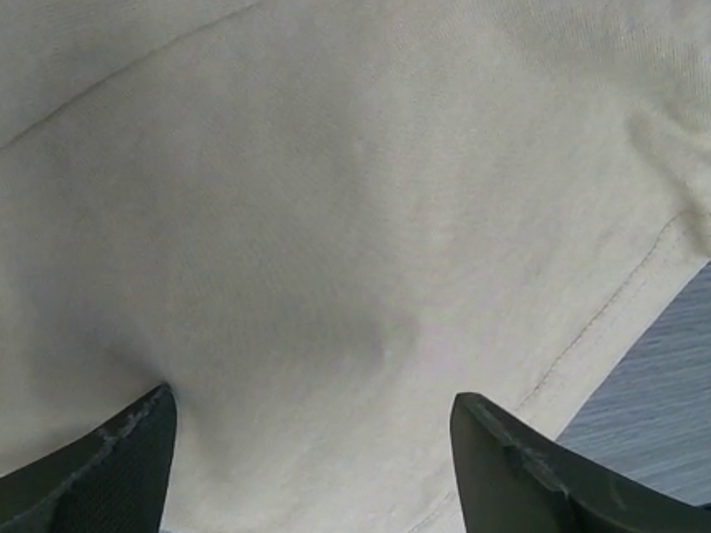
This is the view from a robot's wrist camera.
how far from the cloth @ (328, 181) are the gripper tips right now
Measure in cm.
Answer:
5.0
